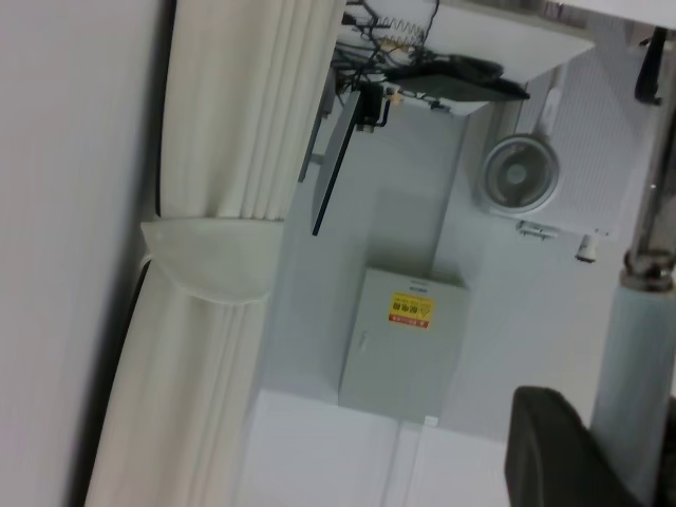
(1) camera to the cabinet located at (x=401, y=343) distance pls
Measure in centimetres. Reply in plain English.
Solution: The camera is separated from the cabinet located at (x=401, y=343) by 287.2 centimetres.
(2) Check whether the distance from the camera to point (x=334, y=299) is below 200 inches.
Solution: Yes.
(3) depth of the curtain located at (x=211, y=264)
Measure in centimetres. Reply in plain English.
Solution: The curtain located at (x=211, y=264) is at a depth of 70.0 centimetres.
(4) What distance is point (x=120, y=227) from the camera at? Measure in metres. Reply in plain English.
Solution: Along the camera's viewing axis, point (x=120, y=227) is 0.670 metres out.
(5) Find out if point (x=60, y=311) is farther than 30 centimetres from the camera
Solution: Yes.
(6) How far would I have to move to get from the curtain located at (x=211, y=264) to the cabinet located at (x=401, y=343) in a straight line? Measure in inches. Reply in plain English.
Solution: From the curtain located at (x=211, y=264) to the cabinet located at (x=401, y=343) it is 88.5 inches.
